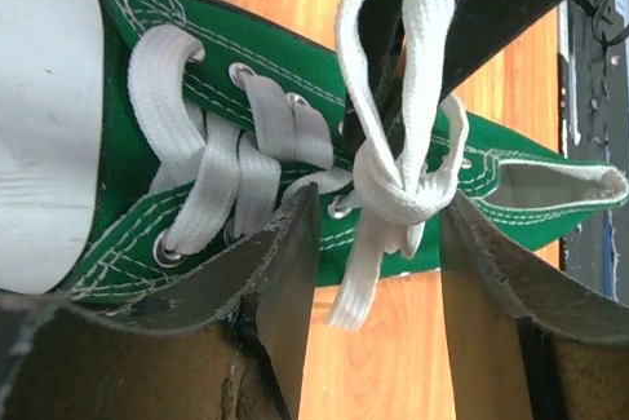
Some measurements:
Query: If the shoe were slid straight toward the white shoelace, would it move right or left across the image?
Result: Right
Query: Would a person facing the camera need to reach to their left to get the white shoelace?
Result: No
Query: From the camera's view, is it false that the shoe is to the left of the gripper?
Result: No
